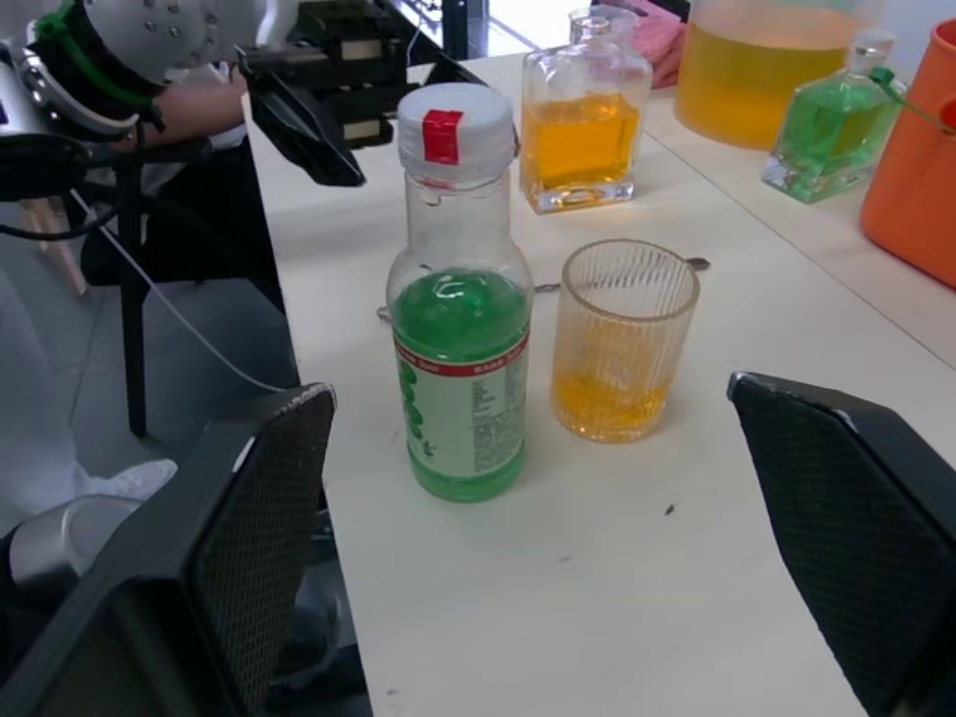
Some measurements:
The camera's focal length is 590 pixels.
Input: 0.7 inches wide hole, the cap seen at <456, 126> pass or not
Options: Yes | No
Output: No
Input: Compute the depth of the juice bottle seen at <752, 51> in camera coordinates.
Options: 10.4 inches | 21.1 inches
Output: 21.1 inches
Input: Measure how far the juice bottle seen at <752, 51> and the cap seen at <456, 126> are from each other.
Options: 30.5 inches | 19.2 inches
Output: 19.2 inches
